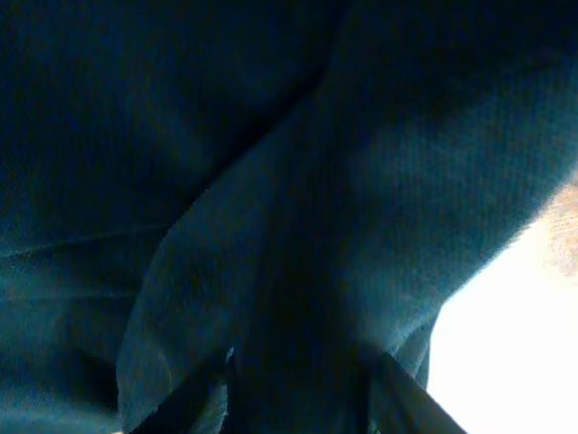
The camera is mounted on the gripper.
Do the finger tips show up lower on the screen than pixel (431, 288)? Yes.
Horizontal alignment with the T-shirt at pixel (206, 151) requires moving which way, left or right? Left.
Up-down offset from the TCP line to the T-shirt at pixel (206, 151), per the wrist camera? 3.2 cm up.
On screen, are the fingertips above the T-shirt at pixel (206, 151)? No.
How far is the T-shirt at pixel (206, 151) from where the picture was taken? 12.6 cm.
